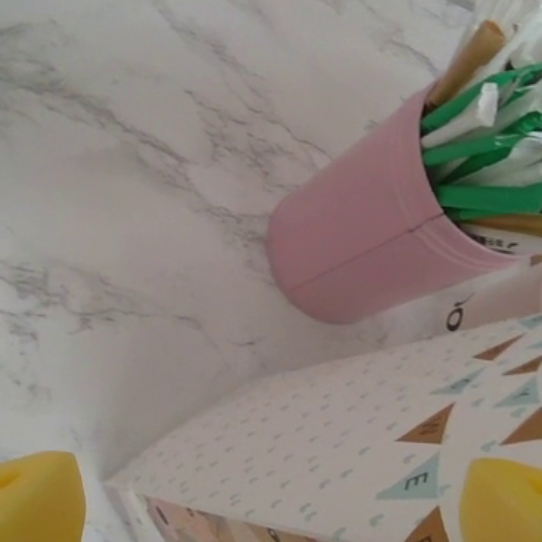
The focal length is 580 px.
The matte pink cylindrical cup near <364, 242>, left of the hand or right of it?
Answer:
right
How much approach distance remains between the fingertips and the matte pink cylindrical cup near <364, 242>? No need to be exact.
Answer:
approx. 9in
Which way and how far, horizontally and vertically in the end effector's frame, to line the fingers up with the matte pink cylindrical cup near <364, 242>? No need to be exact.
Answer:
right: 2in and down: 2in
